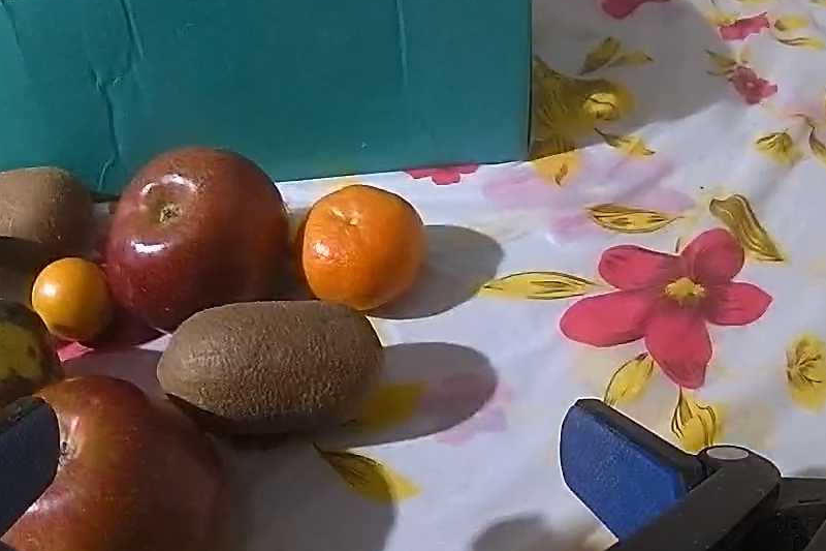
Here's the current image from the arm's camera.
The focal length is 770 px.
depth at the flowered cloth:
29 centimetres
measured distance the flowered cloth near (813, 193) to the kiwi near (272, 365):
25 centimetres
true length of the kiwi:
7 centimetres
